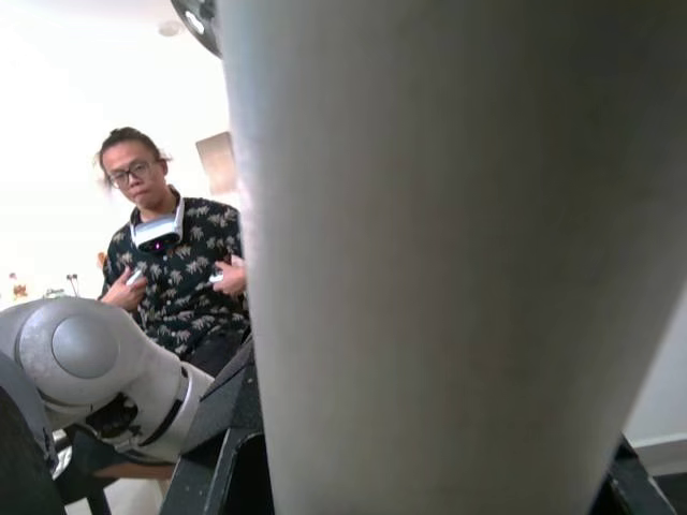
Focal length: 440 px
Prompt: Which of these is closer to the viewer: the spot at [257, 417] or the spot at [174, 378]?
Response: The spot at [257, 417].

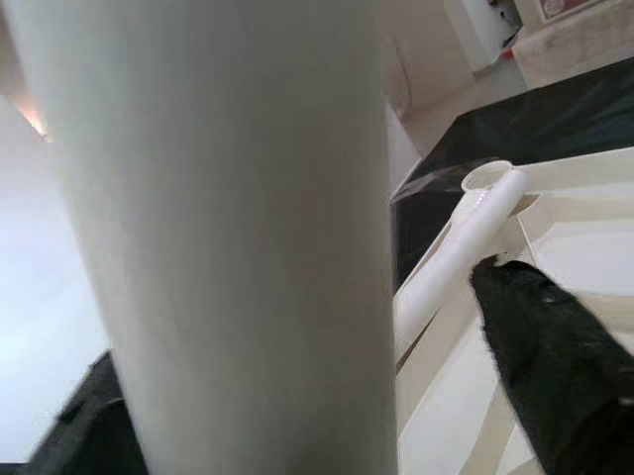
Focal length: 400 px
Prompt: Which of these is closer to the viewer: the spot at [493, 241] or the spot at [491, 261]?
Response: The spot at [491, 261].

